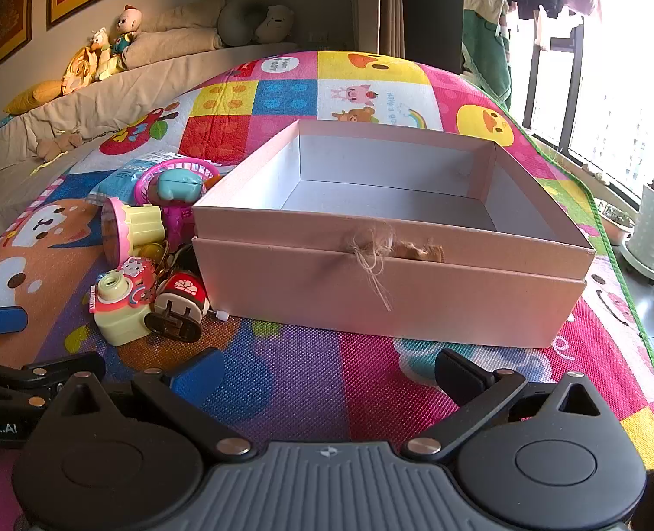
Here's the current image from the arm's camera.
ok so the red-and-black toy seen at (x=179, y=305) and the pink basket seen at (x=178, y=217), which one is further away from the camera in this shot
1: the red-and-black toy
2: the pink basket
Answer:
2
How far is the pink cupcake toy seen at (x=127, y=229) from me, looking through this camera?
1: 18.4cm
2: 37.7cm
Answer:
1
How far off is point (x=516, y=246) from whoever took this picture?
1: 50.9cm
2: 5.7cm
3: 11.8cm
4: 24.5cm
Answer:
3
What is the distance between the camera and point (x=221, y=457)?
1: 3.1cm
2: 8.5cm
3: 5.1cm
Answer:
3
